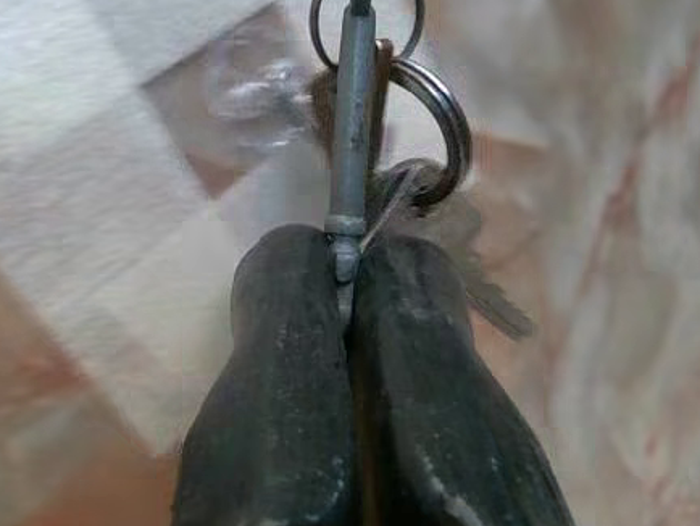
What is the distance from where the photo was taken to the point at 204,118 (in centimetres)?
11.1

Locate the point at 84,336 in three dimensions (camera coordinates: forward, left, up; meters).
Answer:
(0.102, 0.043, -0.012)

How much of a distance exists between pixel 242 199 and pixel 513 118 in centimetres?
8.8

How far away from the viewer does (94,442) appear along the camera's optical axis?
0.10m

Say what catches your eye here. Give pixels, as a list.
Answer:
- keys [392, 166]

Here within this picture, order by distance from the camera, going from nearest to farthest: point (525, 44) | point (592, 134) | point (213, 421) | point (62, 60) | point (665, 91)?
point (213, 421), point (62, 60), point (525, 44), point (592, 134), point (665, 91)

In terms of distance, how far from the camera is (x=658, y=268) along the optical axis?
247mm

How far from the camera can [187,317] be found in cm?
11.3

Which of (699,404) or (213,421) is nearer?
(213,421)

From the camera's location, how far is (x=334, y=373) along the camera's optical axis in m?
0.07

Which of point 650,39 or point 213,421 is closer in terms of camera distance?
point 213,421

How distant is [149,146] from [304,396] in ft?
0.20

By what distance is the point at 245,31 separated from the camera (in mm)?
115

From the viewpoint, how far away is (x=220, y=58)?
112 millimetres

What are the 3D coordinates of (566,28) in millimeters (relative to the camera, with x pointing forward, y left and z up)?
(189, -61, 67)

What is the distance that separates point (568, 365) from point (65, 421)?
15.3 cm

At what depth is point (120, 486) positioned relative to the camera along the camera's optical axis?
4.26 inches

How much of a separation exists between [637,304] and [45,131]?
20.7 cm
